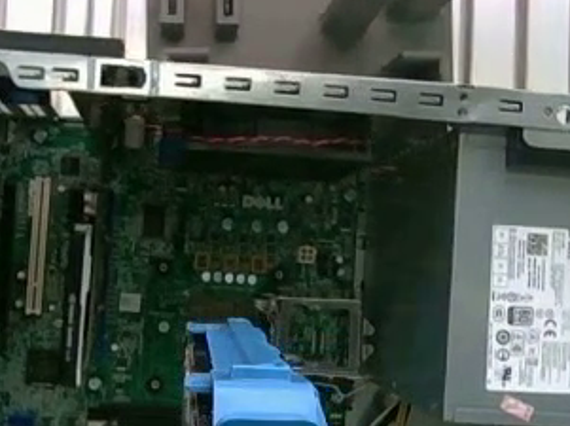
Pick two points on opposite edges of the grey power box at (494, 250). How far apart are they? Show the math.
Actual size ~ 13.8 cm
Endpoints: (486, 422), (501, 129)
Size in the image = sqrt((501 - 486)**2 + (422 - 129)**2) = 293 px
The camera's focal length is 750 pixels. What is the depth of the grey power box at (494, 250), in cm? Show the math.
Distance from the camera = focal length * actual size / size in the image = 750 * 13.8 / 293 = 35.3 cm
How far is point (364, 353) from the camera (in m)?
0.461
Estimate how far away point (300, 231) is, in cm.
48.9
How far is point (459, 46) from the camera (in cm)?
52.1
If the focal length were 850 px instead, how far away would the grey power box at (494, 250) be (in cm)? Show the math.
Distance from the camera = focal length * actual size / size in the image = 850 * 13.8 / 293 = 40.0 cm
